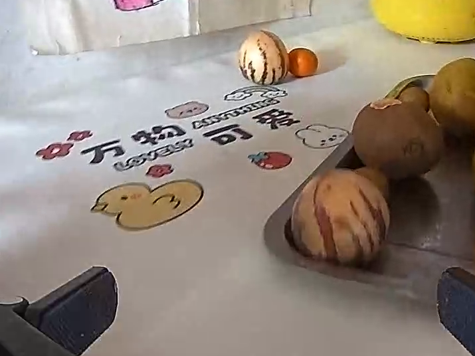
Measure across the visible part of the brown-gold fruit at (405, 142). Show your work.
Physical size ≈ 5.9 cm
Endpoints: (357, 116), (438, 161)
Apparent size = √((438 − 357)² + (161 − 116)²) = 93 px
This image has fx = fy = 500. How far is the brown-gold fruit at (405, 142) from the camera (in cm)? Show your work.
Depth = focal length × physical size / apparent size = 500 × 5.9 / 93 = 31.7 cm
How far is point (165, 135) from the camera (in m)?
0.398
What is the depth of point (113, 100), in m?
0.477
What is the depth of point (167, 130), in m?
0.409
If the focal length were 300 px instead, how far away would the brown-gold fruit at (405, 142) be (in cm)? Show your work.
Depth = focal length × physical size / apparent size = 300 × 5.9 / 93 = 19.0 cm
